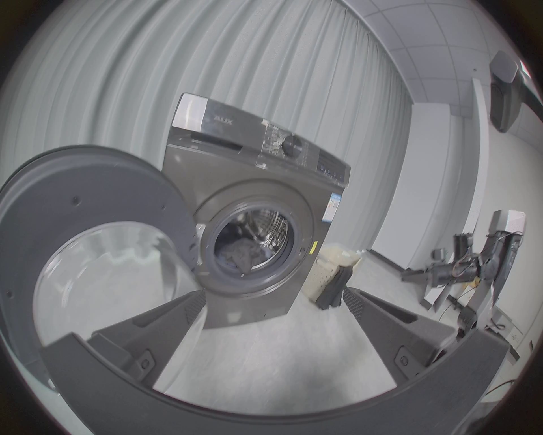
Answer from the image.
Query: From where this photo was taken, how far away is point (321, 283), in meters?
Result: About 0.858 m
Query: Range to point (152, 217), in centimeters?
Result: About 18.1 cm
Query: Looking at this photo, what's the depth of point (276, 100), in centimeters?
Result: About 78.7 cm
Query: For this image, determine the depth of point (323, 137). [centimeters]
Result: About 104.7 cm
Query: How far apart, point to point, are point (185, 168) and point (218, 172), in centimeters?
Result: About 7.8 cm
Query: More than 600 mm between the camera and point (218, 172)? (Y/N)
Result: N
